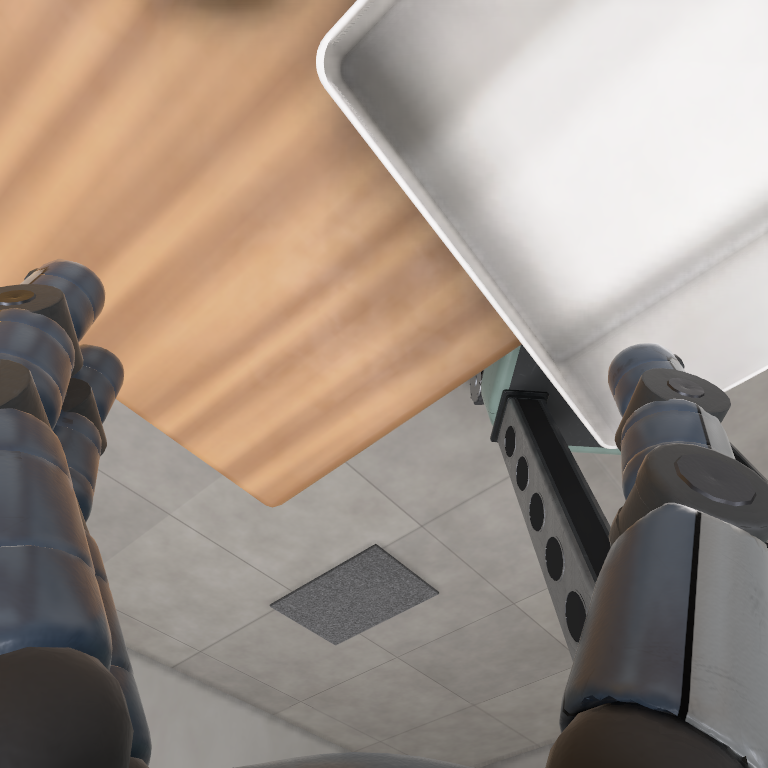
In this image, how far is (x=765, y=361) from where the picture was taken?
0.26 meters

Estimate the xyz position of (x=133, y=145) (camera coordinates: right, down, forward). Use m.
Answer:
(-0.154, -0.146, 0.292)

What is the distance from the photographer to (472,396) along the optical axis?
4.143 ft

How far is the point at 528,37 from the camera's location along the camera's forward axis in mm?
264

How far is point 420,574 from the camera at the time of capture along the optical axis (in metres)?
1.78

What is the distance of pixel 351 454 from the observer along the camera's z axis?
1.413ft

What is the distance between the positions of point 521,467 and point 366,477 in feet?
2.26

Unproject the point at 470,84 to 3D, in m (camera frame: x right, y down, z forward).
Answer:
(0.050, -0.173, 0.275)

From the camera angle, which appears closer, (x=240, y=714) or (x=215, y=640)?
(x=215, y=640)

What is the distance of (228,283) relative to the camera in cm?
34.0

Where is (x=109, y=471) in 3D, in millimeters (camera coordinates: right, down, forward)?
(-853, 272, 1477)

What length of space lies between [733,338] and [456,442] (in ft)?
3.85

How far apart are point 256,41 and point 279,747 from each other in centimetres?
284.2

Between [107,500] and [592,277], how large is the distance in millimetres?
1659

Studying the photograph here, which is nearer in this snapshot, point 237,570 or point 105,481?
point 105,481

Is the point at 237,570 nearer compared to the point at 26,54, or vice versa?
the point at 26,54

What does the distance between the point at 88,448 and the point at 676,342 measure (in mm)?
329

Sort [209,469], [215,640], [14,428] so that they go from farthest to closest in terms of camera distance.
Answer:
[215,640] > [209,469] > [14,428]

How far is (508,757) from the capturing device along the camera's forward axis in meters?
2.68

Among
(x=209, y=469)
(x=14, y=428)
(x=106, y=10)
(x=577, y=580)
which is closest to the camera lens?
(x=14, y=428)

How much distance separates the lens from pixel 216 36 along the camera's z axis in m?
0.26

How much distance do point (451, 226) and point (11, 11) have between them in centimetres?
26.8

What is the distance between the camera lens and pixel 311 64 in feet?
0.89
